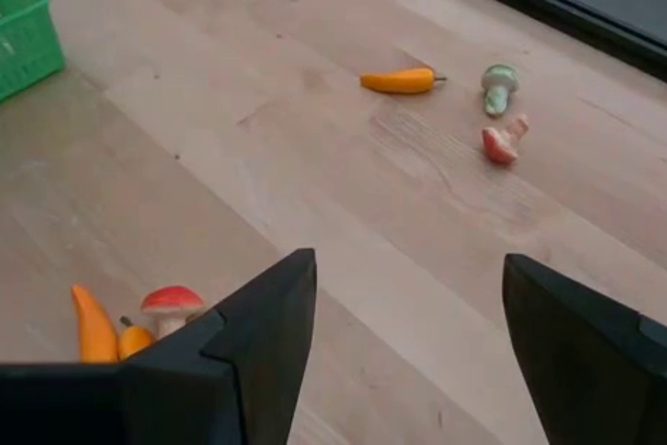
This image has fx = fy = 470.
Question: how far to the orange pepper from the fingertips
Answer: roughly 0.252 metres

